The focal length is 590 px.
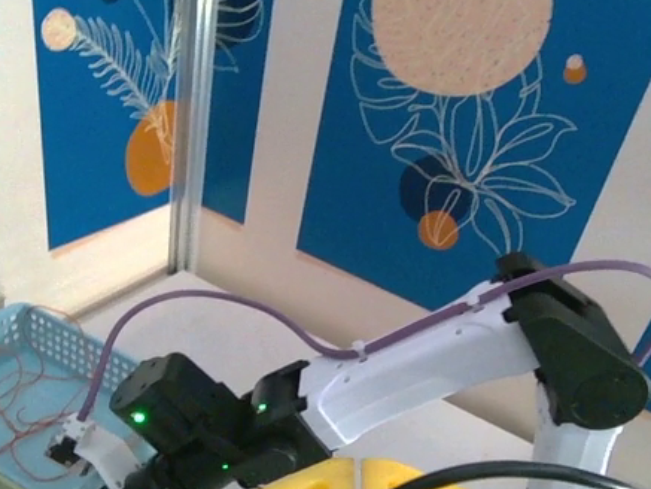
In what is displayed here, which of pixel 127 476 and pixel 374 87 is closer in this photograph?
pixel 127 476

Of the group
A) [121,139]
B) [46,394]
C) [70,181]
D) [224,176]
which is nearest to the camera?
[46,394]

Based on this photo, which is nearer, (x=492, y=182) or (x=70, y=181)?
(x=492, y=182)

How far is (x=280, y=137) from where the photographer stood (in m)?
0.957

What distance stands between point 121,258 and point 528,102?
2.286ft

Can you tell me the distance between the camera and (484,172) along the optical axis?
0.804 m

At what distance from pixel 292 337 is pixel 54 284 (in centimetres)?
38.2

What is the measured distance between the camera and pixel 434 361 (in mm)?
420

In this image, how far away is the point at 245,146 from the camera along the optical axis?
99.9cm

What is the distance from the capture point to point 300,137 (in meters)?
0.939

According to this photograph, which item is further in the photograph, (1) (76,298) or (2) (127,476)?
(1) (76,298)

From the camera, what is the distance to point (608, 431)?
1.343 ft

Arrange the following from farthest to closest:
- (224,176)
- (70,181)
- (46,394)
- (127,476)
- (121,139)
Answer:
(224,176)
(121,139)
(70,181)
(46,394)
(127,476)

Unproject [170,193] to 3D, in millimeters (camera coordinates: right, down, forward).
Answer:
(-276, -91, 1067)

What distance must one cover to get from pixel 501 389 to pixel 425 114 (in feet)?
1.434

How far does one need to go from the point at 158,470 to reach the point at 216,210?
0.647 meters

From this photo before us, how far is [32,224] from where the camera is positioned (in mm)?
830

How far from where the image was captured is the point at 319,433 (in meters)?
0.446

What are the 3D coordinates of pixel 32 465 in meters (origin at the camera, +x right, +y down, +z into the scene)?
(-0.345, 0.261, 0.689)

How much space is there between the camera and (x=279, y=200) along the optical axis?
39.29 inches

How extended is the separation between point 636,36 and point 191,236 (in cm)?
79.0

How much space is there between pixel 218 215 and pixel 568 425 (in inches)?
30.91

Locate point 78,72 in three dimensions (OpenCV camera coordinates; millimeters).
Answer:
(-329, -229, 804)
